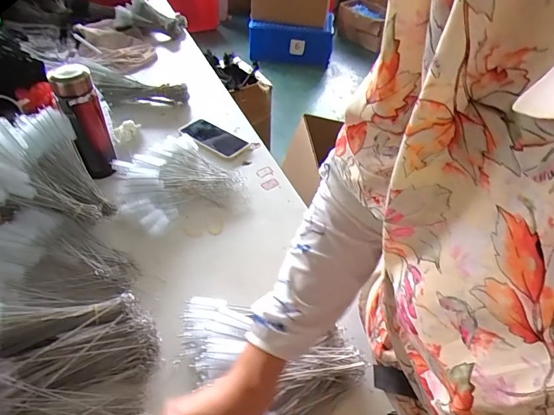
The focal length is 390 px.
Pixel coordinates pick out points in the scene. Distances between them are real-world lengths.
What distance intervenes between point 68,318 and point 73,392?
0.090m

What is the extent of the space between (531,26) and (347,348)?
44.7cm

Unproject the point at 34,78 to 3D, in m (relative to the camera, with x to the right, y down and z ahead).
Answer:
(-0.532, -0.284, 0.860)

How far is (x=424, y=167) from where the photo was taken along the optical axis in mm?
207

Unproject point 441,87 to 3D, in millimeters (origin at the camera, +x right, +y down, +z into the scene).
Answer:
(76, -55, 180)

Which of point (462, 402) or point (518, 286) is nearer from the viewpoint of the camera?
point (518, 286)

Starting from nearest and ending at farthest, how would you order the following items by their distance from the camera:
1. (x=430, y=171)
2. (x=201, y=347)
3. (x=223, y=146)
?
1. (x=430, y=171)
2. (x=201, y=347)
3. (x=223, y=146)

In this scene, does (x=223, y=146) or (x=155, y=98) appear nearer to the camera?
(x=223, y=146)

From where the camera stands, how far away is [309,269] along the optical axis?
345 millimetres

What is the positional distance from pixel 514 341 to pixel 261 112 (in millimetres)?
1578

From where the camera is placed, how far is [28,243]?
0.598 metres

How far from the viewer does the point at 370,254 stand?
14.25 inches

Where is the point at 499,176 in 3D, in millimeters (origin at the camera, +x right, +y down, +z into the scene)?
(102, -14, 181)

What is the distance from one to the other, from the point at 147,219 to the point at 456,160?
1.832 ft

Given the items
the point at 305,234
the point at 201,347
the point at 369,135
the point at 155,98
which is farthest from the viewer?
the point at 155,98

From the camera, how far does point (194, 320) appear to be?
0.512 m

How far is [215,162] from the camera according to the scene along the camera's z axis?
2.680 feet

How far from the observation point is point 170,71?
3.539 ft

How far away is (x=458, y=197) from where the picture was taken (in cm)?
20.8

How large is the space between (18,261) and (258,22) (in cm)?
240.0

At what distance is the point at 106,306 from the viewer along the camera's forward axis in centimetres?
53.4

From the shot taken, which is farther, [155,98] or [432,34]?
[155,98]
